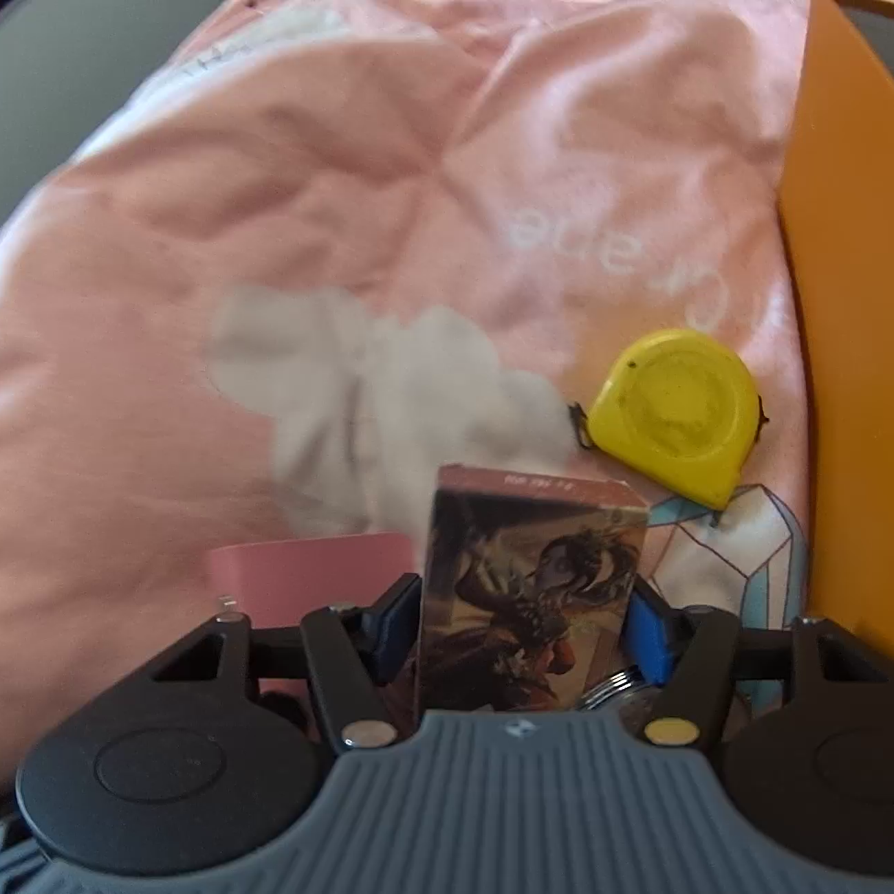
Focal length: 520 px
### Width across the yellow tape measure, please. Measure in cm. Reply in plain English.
About 5.0 cm, judging by the image.

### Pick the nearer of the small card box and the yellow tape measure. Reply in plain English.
The small card box sits closer.

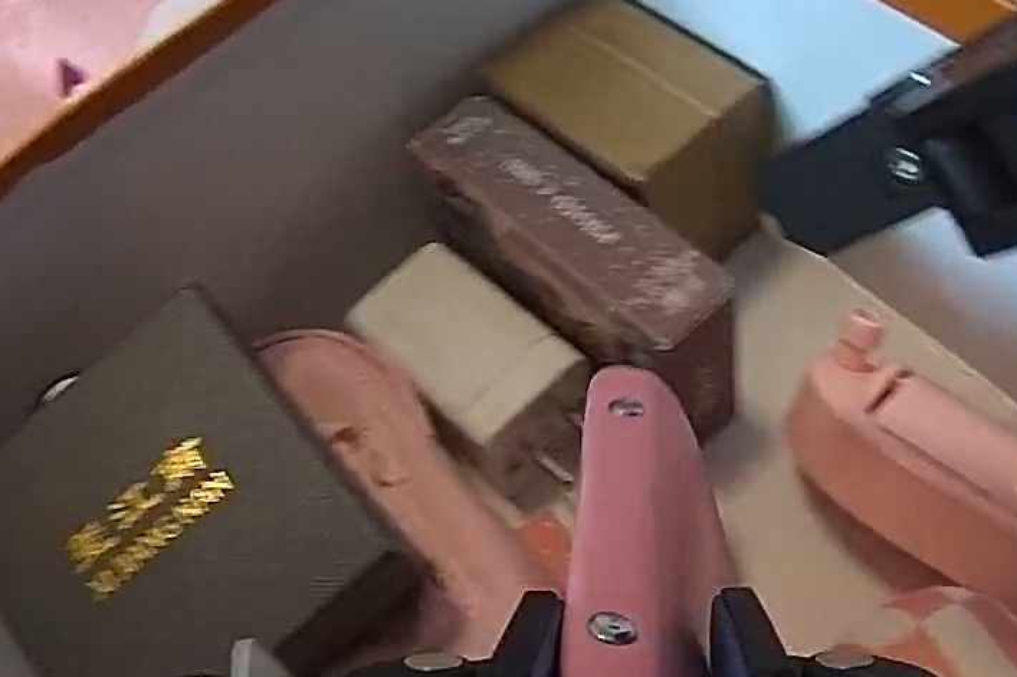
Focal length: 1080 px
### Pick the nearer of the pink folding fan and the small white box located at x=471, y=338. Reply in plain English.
The pink folding fan sits closer.

